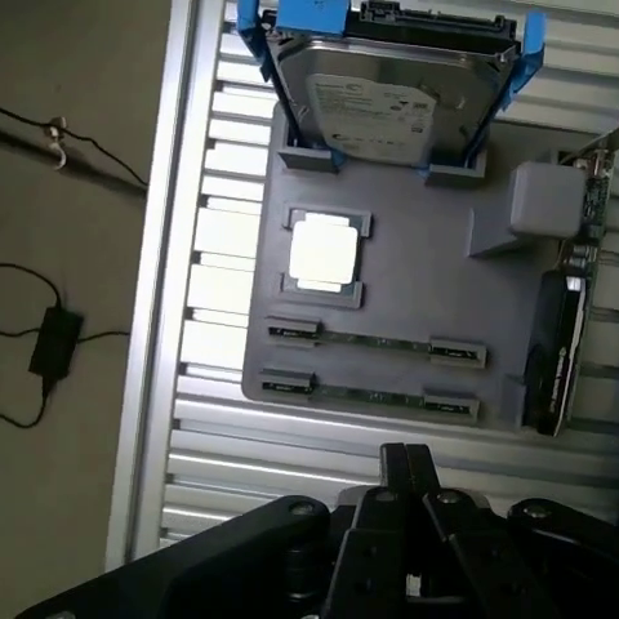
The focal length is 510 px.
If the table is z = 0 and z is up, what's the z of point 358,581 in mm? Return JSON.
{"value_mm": 280}
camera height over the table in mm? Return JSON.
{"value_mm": 354}
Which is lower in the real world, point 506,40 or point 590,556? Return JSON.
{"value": "point 506,40"}
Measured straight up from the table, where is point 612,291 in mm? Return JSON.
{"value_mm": 0}
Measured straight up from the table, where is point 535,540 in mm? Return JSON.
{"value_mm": 258}
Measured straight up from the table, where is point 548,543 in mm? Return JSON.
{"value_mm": 259}
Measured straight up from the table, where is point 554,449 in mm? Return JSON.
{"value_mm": 0}
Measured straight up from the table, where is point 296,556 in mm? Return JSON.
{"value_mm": 260}
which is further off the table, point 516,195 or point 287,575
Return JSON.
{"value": "point 287,575"}
